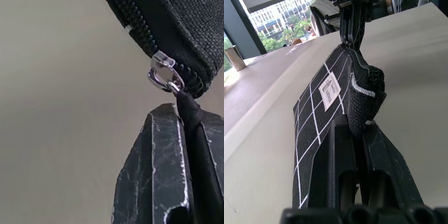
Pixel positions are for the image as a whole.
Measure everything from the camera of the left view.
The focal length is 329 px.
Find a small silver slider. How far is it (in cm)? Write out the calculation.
Pixel: (164, 75)
Edge pixels: (151, 61), (183, 89)
Size in the image = √((183 - 151)² + (89 - 61)²) = 43 px
Physical size ≈ 1.2 cm
Distance from the camera = focal length · physical size / size in the image = 329 · 1.2 / 43 = 9.2 cm
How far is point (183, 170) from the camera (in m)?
0.064
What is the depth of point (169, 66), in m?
0.093
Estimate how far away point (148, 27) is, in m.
0.095
